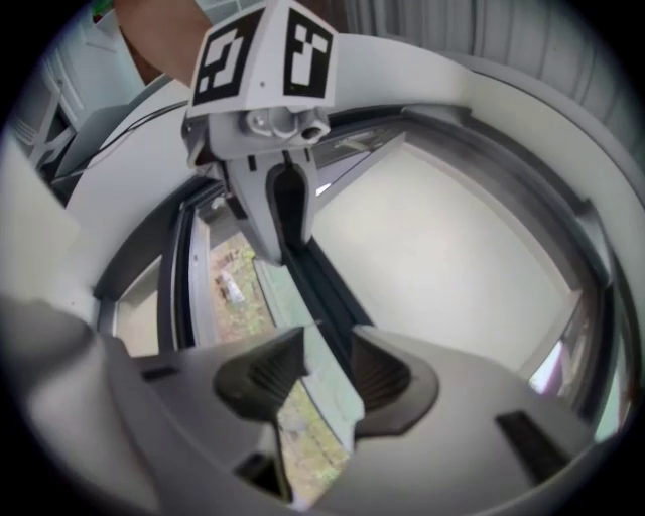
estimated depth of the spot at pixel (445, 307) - 30 centimeters
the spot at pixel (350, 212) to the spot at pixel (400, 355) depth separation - 44 centimeters
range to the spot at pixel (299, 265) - 16 centimeters
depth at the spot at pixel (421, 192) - 41 centimeters
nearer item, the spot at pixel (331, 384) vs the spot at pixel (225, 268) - the spot at pixel (331, 384)
